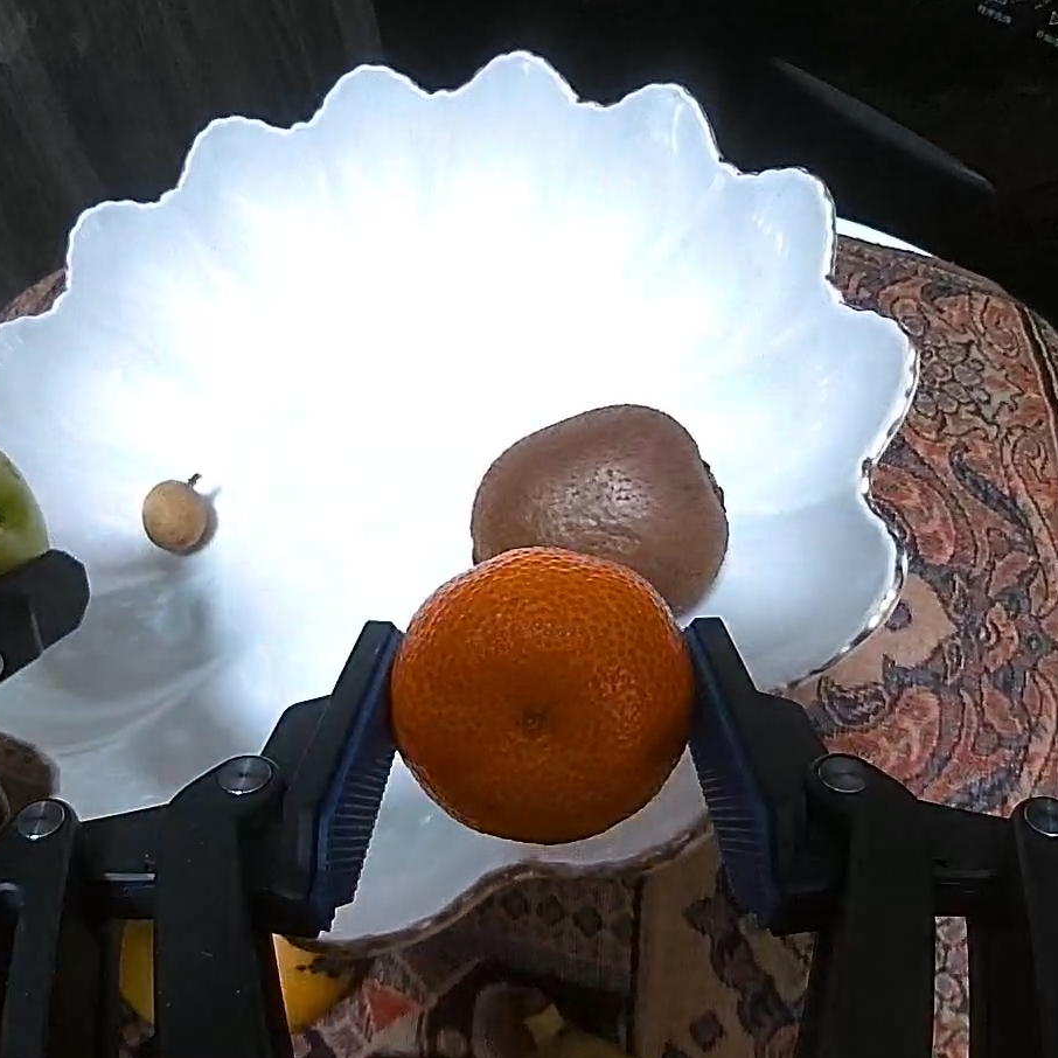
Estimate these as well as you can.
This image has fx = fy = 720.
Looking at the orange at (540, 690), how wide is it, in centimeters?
~4.3 centimeters.
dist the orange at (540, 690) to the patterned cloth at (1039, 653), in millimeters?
~180 millimeters.
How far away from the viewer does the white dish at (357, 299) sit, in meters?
~0.263 meters.
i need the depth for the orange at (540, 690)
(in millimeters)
~93 millimeters.
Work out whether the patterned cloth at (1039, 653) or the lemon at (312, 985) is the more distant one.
The patterned cloth.
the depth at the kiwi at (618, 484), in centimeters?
~16.5 centimeters.
